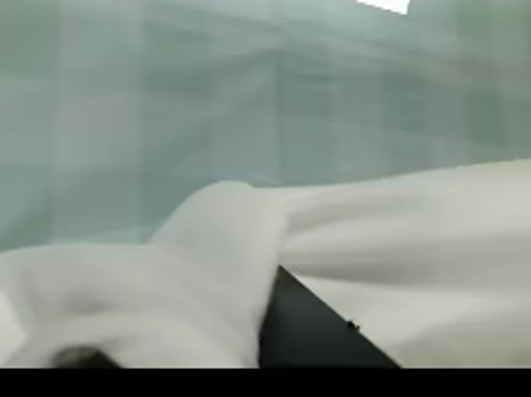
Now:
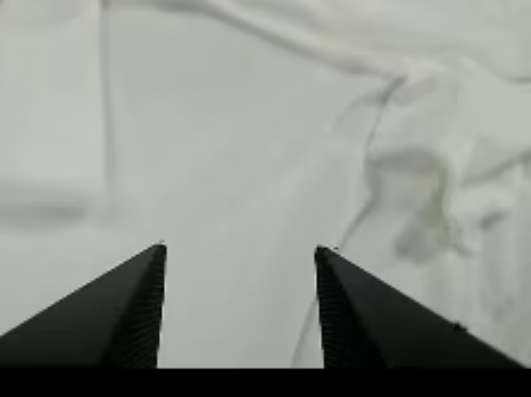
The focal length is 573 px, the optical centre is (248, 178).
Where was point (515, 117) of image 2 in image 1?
out of view
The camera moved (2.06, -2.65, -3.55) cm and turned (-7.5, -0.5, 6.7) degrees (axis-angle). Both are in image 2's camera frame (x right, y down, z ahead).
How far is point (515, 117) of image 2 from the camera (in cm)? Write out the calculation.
Same point in image 1: out of view, so can't triangulate
Depth by eye ≈ 45.8 cm
